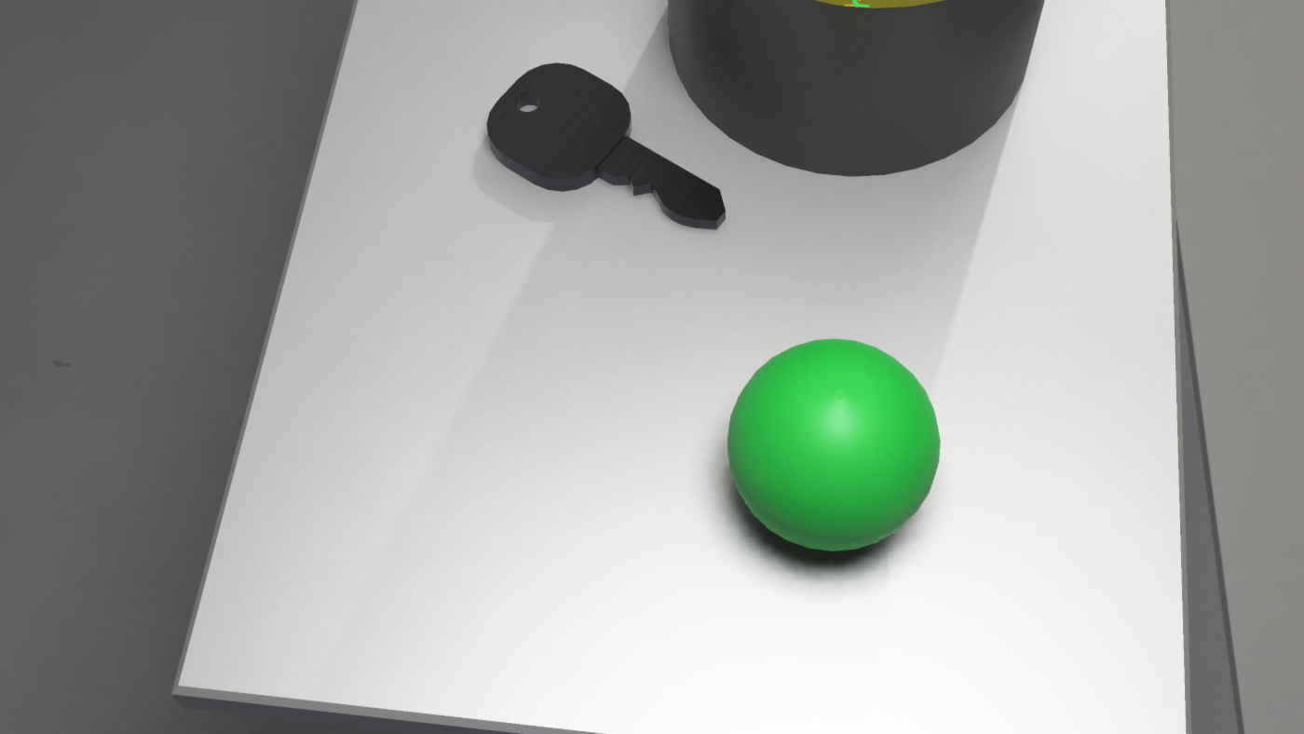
Say the depth of the key at (590, 143). Answer in a sentence.
Looking through the camera, the key at (590, 143) is about 27.3 cm away.
What's the z-distance of the ball at (834, 444) from the camera? Answer in a sentence.
In this image, the depth of the ball at (834, 444) is roughly 22.0 cm.
Looking at this photo, is the surface at (373, 33) or the surface at (1153, 486) farther from where the picture was taken? Answer in a sentence.
Seen from the camera, of the surface at (373, 33) and the surface at (1153, 486) the further one is the surface at (373, 33).
How distant is the key at (590, 143) from the surface at (373, 33)? Answer in a sentence.
The estimated distance from the key at (590, 143) to the surface at (373, 33) is 4.5 cm.
Which is closer: the surface at (1249, 700), the surface at (683, 161)? Answer in a sentence.
Looking at the surface at (1249, 700) and the surface at (683, 161), what sits nearer the lens is the surface at (683, 161).
How far apart are the ball at (834, 444) and the surface at (1153, 486) in real space, point to point? Answer in a sentence.
The distance separating the ball at (834, 444) and the surface at (1153, 486) is roughly 5.5 cm.
